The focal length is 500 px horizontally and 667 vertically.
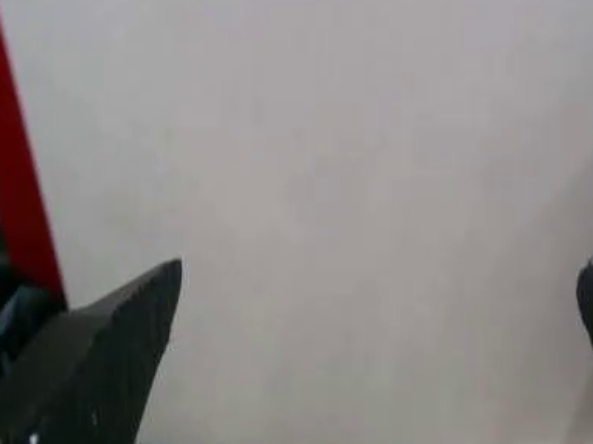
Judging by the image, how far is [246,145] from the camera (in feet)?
1.203

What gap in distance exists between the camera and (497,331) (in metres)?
0.404

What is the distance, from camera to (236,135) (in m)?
0.366

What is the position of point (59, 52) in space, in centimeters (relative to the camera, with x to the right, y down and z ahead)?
(-15.9, -8.5, 36.1)

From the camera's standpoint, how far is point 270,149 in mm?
365

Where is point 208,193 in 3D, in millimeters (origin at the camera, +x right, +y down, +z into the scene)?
(-65, -15, 391)

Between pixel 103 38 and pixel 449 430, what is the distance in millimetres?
386

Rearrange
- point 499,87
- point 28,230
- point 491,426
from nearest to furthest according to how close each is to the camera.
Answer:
point 499,87, point 491,426, point 28,230

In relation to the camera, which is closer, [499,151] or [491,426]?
[499,151]

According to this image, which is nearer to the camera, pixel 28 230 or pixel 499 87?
pixel 499 87

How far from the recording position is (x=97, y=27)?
34.8cm

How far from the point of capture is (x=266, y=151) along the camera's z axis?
36.6 centimetres

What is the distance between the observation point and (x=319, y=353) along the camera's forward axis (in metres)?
0.447

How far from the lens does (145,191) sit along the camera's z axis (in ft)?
1.310

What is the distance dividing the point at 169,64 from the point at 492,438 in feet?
1.246

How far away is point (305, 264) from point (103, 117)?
0.554 ft

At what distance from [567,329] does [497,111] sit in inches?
6.55

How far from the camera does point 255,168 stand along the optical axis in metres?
0.374

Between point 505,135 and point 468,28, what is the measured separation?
0.204ft

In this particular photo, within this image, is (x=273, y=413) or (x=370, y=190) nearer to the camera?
(x=370, y=190)

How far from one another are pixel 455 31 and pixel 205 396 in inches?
13.54

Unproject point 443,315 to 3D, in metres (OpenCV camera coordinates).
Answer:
(0.123, 0.059, 0.407)

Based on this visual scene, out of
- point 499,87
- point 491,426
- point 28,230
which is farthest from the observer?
point 28,230
